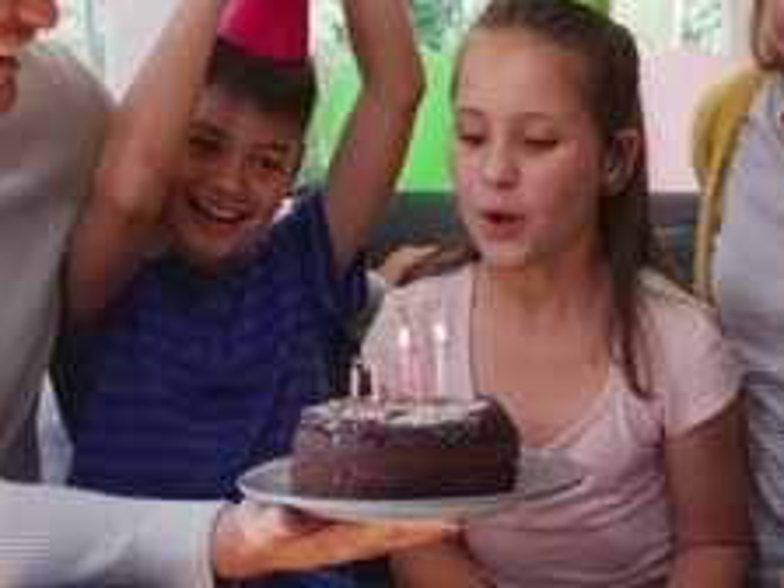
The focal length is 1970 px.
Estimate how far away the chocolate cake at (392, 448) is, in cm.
150.4
